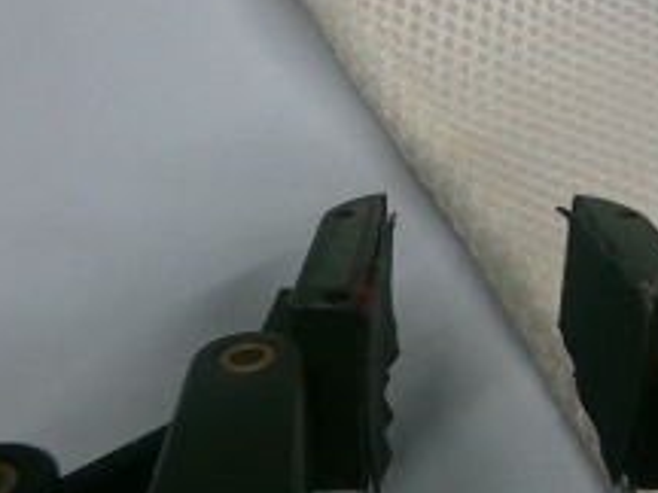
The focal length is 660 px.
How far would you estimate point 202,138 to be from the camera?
14.9 cm

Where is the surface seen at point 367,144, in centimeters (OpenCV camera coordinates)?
(0.9, -2.3, 14.8)

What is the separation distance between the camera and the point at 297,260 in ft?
0.451

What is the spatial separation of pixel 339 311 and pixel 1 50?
0.123 m

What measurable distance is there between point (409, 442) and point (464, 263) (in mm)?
38

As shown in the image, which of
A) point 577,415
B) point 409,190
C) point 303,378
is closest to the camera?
point 303,378

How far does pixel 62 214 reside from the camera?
142 mm

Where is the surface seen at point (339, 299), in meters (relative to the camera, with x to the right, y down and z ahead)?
(0.002, 0.006, 0.079)

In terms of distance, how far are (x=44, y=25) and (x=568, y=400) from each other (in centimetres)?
14.2

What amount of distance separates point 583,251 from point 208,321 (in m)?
0.074

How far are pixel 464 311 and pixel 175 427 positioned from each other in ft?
0.261

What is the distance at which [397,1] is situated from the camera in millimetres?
153

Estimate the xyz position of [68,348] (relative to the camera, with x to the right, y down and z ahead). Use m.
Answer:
(-0.048, 0.019, 0.131)

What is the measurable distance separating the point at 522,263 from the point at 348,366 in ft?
0.217

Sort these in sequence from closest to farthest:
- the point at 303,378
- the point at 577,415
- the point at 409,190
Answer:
the point at 303,378 → the point at 577,415 → the point at 409,190

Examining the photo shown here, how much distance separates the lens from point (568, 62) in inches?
5.96

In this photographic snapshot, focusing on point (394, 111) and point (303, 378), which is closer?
point (303, 378)

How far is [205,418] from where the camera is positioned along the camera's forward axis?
0.215ft

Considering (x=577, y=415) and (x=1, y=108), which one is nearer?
(x=577, y=415)

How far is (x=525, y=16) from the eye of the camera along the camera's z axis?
154 millimetres

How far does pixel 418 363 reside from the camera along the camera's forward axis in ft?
0.423

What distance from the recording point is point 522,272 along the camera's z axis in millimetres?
130

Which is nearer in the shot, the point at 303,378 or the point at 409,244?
the point at 303,378
